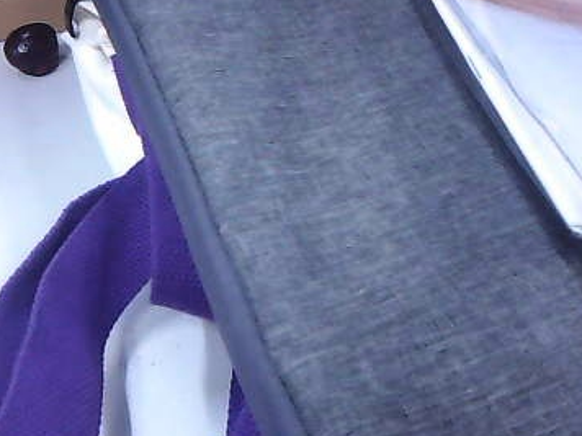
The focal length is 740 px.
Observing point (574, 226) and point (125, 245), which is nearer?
point (574, 226)

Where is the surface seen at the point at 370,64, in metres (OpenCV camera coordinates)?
(0.026, -0.050, 0.240)

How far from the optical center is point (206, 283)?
0.187 metres

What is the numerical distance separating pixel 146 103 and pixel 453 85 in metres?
0.097

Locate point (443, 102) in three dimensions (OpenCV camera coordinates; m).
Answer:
(0.046, -0.035, 0.224)

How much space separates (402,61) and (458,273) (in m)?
0.092

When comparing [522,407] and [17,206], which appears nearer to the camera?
[522,407]

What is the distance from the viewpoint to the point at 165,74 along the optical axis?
24.0 cm

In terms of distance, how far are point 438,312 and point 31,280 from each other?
0.491ft

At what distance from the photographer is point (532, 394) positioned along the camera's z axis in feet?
0.488

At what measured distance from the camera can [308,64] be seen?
9.51 inches

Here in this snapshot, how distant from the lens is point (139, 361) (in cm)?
26.1

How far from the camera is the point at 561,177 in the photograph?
0.537ft

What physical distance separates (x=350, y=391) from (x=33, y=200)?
23.1 centimetres

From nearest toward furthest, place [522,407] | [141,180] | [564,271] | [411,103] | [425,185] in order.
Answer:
[522,407]
[564,271]
[425,185]
[411,103]
[141,180]

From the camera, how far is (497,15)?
0.786 feet

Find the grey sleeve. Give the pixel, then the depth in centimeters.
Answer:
(412, 240), 18.3 centimeters

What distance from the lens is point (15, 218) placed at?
0.329 m
